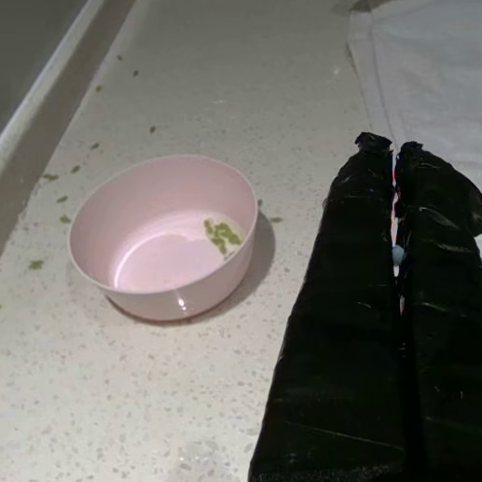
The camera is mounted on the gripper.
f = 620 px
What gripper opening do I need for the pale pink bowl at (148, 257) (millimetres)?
approximately 116 mm

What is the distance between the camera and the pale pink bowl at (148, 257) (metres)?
approximately 0.415 m

